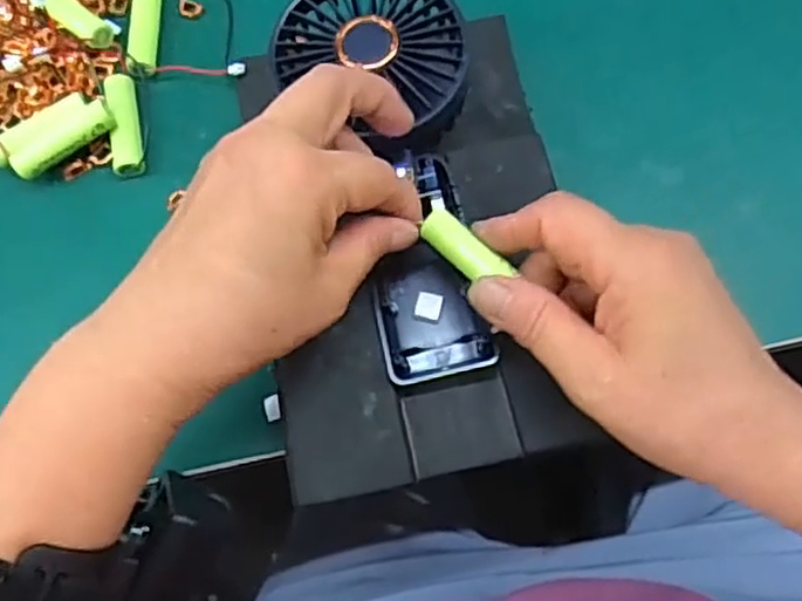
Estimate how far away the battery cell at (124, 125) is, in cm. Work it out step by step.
Endpoints: (118, 73), (130, 176)
Actual span ≈ 5.0 cm
Span in pixels = √((130 - 118)² + (176 - 73)²) = 104 px
Focal length ≈ 770 px
Distance from the camera = focal length · actual span / span in pixels = 770 · 5.0 / 104 = 37.0 cm
